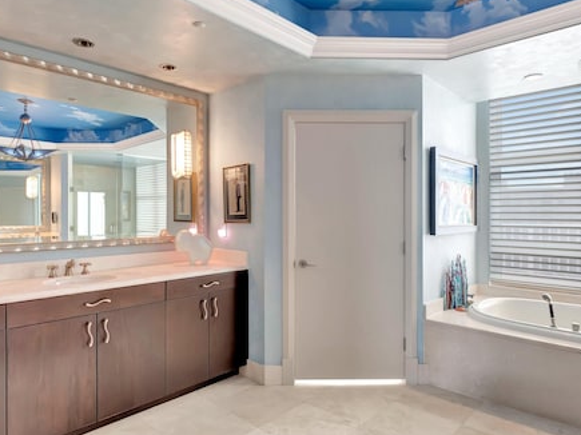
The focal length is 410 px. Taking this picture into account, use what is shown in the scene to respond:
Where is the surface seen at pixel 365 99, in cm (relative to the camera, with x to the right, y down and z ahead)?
(57, -90, 312)

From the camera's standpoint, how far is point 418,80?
3.11 metres

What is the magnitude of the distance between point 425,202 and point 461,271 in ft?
2.48

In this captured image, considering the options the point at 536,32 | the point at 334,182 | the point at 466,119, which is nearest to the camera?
the point at 536,32

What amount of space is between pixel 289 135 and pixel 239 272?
1147 mm

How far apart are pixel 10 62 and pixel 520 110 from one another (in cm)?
397

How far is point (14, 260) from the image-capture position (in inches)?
99.0

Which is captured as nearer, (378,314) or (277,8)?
(277,8)

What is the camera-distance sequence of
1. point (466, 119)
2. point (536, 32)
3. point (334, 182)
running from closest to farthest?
point (536, 32), point (334, 182), point (466, 119)

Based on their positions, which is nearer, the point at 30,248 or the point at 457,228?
the point at 30,248

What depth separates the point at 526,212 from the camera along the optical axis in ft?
12.1

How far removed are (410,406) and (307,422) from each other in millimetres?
724

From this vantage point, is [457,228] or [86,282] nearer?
[86,282]

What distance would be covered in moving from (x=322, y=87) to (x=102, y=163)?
175 cm

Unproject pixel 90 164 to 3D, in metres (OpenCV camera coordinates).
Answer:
(-1.46, -0.39, 2.95)

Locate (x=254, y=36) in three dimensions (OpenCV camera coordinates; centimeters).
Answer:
(-21, -107, 241)

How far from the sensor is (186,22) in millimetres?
2219

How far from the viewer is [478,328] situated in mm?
2872

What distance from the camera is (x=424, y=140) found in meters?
3.13

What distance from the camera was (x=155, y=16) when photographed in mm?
2158

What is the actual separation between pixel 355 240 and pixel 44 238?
2.16 meters

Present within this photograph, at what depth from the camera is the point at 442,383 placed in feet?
9.99

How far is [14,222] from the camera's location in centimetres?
255
